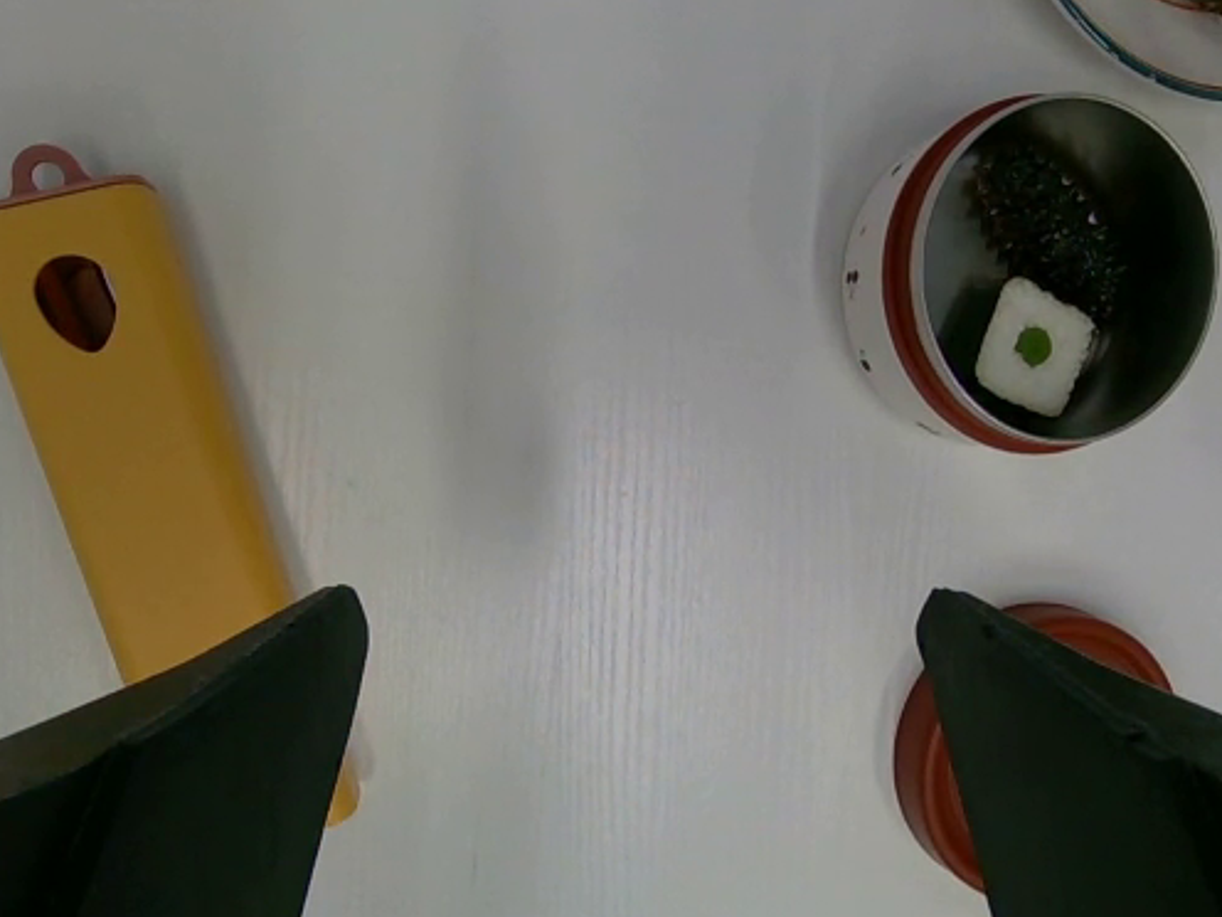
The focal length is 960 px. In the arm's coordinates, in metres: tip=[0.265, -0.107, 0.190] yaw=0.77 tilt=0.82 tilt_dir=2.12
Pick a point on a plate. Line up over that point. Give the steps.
Plate: at (1164, 40)
Where the gripper would land: (529, 511)
Offset right in the image: about 0.231 m
Offset up in the image: about 0.175 m
Image right, in the arm's axes = (cos(yaw), sin(yaw)) = (cos(0.77), sin(0.77)) = (0.718, 0.696)
Image up, in the arm's axes = (-sin(yaw), cos(yaw)) = (-0.696, 0.718)
Move = offset right * image right + offset up * image up = 0.231 * (0.718, 0.696) + 0.175 * (-0.696, 0.718) = (0.044, 0.286) m
Target = tip + move = (0.265, -0.107) + (0.044, 0.286) = (0.309, 0.179) m
Distance to move = sqrt(0.044^2 + 0.286^2) = 0.289 m
Lined up before moving (within 0.02 m)? 0.289 >= 0.02, so no
